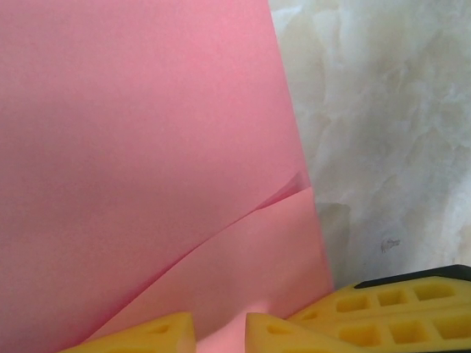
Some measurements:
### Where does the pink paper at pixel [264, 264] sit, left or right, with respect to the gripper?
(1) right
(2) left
1

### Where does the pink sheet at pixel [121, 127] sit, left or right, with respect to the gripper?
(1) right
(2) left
2

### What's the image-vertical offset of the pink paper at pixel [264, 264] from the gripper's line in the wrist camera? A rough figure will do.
up by 1 cm

